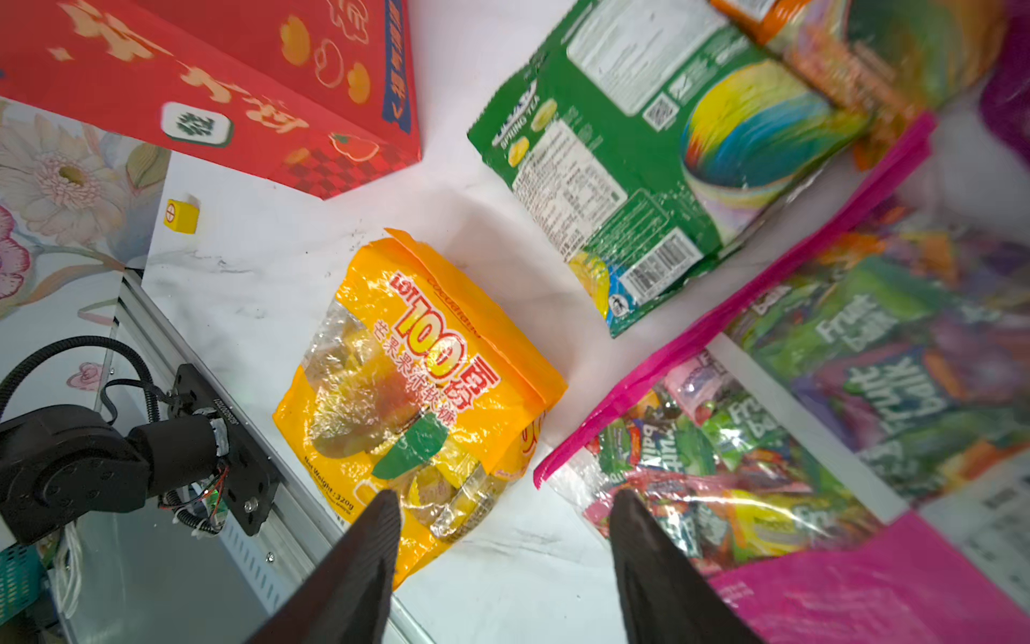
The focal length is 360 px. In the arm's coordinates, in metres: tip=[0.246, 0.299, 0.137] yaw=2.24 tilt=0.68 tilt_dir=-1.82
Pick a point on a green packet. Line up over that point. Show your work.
Green packet: pixel (652, 130)
Where the gripper would land: (595, 423)
Error right in the image ≈ 0.031 m
Error up in the image ≈ 0.137 m
Image right, in the arm's axes = (cos(yaw), sin(yaw)) = (cos(2.24), sin(2.24)) = (-0.620, 0.784)
Image up, in the arm's axes = (-sin(yaw), cos(yaw)) = (-0.784, -0.620)
Move = error right · image right + error up · image up = 0.031 · (-0.620, 0.784) + 0.137 · (-0.784, -0.620) = (-0.127, -0.061) m
New position = tip + move = (0.246, 0.299) + (-0.127, -0.061) = (0.119, 0.238) m
Length of the move = √((-0.127)² + (-0.061)²) = 0.141 m
Already lined up (within 0.02 m)? 0.141 ≥ 0.02, so no
